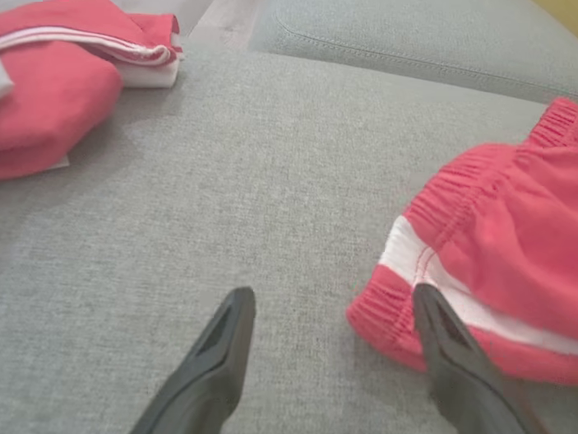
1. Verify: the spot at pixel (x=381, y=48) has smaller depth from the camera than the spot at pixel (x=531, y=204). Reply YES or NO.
NO
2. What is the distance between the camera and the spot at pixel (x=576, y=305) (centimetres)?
11.1 centimeters
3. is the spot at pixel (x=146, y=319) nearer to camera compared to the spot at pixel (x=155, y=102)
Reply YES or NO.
YES
